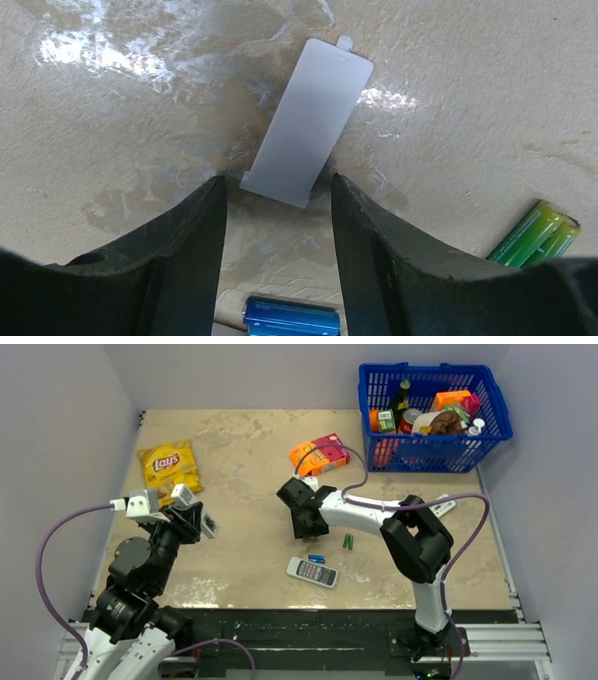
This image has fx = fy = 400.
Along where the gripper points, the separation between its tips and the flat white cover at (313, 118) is 1.3 cm.
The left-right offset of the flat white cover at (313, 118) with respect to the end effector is 1.2 cm right.
